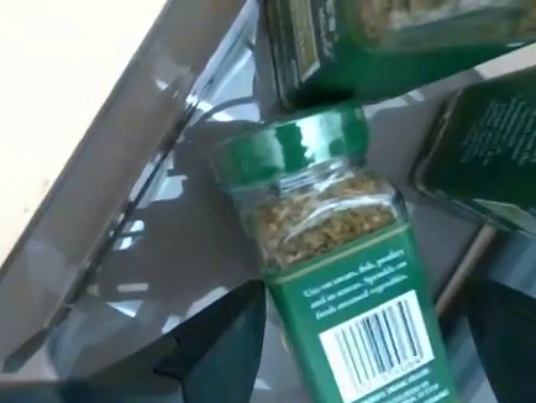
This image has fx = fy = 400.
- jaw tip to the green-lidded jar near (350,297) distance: 0.3 in.
